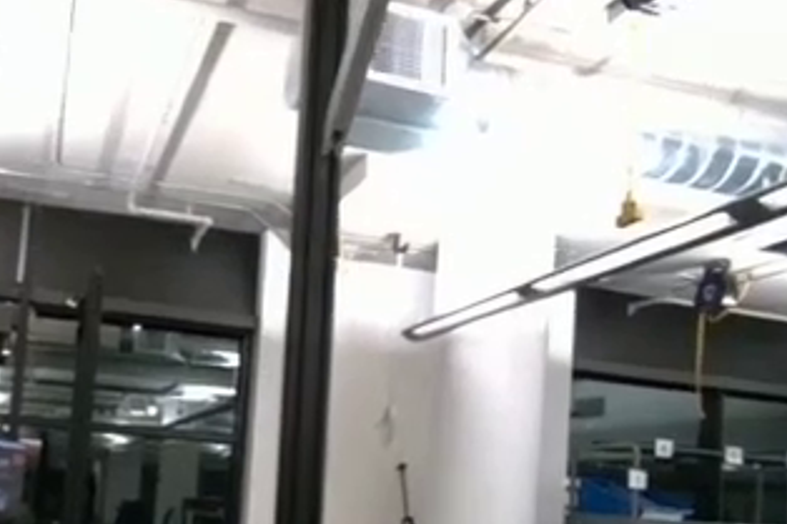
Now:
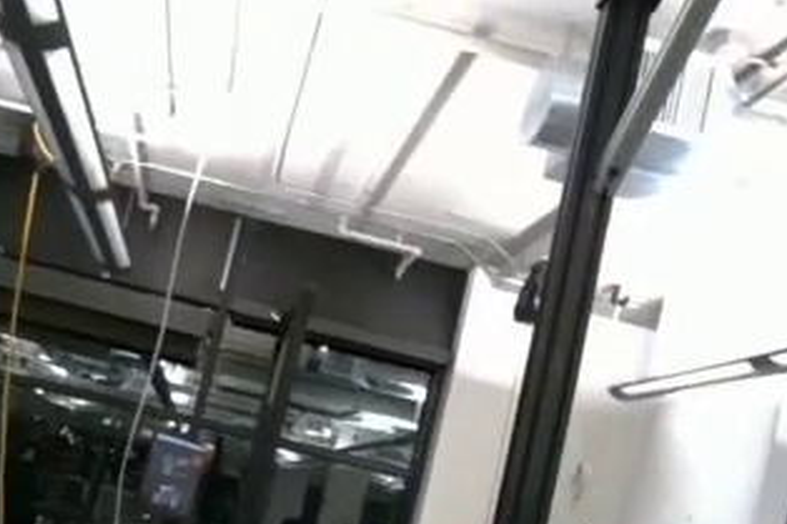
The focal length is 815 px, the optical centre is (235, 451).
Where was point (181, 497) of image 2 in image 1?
[8, 498]
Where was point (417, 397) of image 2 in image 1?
[231, 363]
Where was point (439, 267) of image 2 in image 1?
[232, 234]
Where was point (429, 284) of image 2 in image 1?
[225, 252]
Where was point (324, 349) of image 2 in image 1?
[137, 328]
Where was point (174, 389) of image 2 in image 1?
out of view
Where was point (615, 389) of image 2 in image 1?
[407, 332]
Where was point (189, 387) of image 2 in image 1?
[3, 385]
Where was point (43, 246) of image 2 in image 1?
out of view
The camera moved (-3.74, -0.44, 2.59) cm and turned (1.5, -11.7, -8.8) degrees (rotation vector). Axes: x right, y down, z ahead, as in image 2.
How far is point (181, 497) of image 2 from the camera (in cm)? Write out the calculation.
Match in image 1: (8, 498)
Lens distortion: small
With the camera's turn undone = (8, 498) rotated by (-1.5, 11.7, 8.8) degrees = (173, 496)
Shift in x = 173 − 181 = -8 px, too small to triangulate
Estimated depth ≈ 344.4 cm
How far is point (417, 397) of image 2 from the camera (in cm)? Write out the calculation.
Match in image 1: (231, 363)
Lens distortion: small
With the camera's turn undone = (231, 363) rotated by (-1.5, 11.7, 8.8) degrees = (411, 396)
Shift in x = 411 − 417 = -6 px, too small to triangulate
Estimated depth ≈ 519.4 cm
